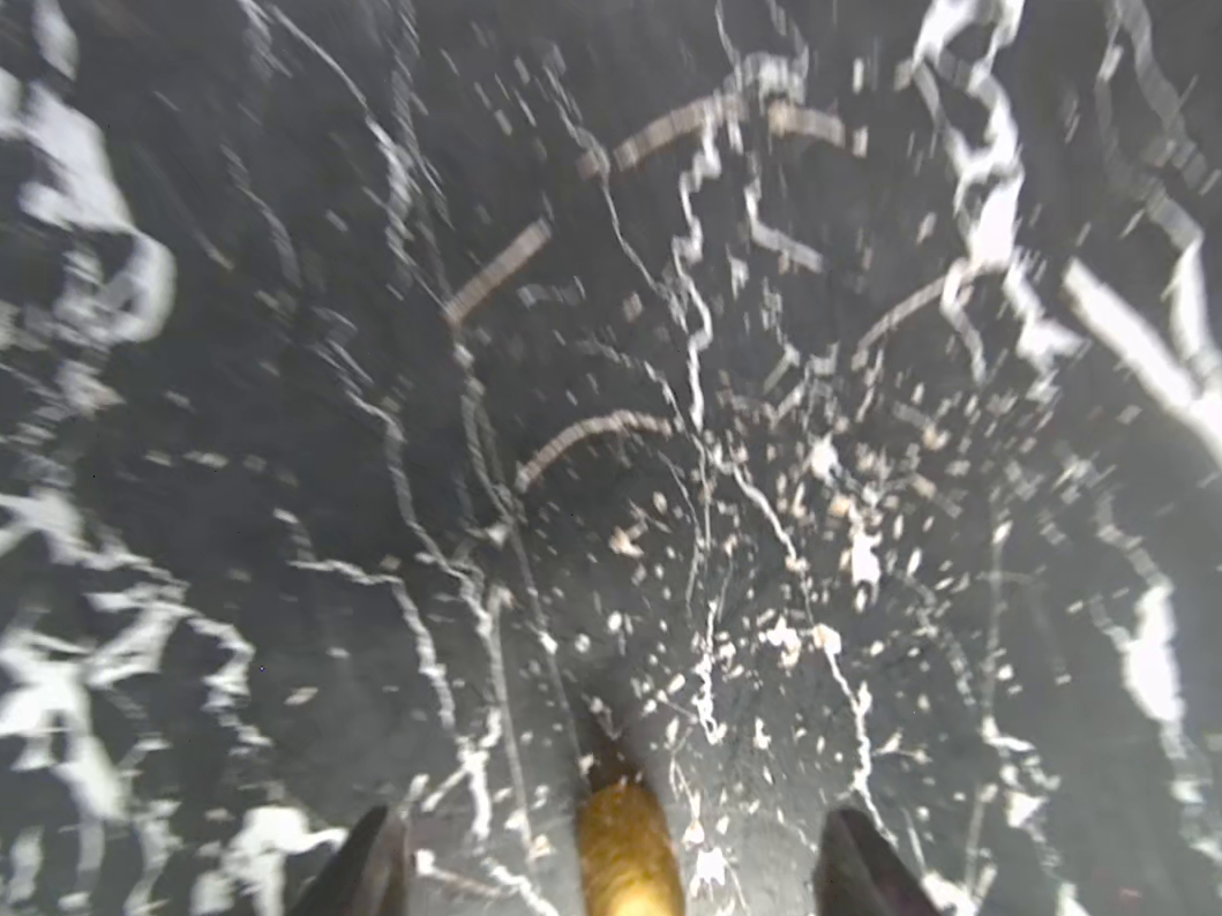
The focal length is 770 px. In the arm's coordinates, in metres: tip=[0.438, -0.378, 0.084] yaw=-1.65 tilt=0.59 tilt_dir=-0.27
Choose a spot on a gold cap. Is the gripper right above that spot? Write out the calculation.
Gold cap: at (629, 898)
Going straight down, the gripper lands at: (587, 714)
Offset right in the picture ≈ 0.004 m
Offset up in the picture ≈ -0.019 m
Picture right, in the arm's axes = (cos(yaw), sin(yaw)) = (cos(-1.65), sin(-1.65)) = (-0.079, -0.997)
Picture up, in the arm's axes = (-sin(yaw), cos(yaw)) = (0.997, -0.079)
Move = offset right × picture right + offset up × picture up = 0.004 × (-0.079, -0.997) + (-0.019) × (0.997, -0.079) = (-0.019, -0.002) m
Goal = tip + move = (0.438, -0.378) + (-0.019, -0.002) = (0.419, -0.380) m
Length of the move = √((-0.019)² + (-0.002)²) = 0.019 m
Lined up (within 0.02 m)? 0.019 < 0.02, so yes
